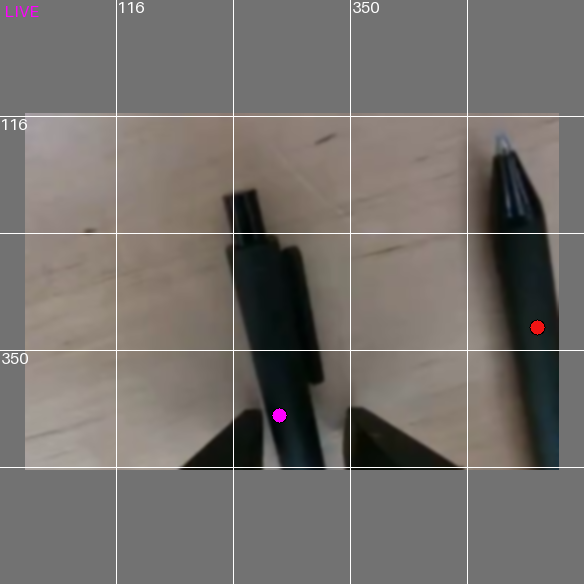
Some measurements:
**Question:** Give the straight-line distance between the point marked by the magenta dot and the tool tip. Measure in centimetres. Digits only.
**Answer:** 1.2

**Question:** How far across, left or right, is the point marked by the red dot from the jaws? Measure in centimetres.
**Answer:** right: 5.2

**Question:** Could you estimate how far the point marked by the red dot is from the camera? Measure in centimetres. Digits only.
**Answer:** 10.1

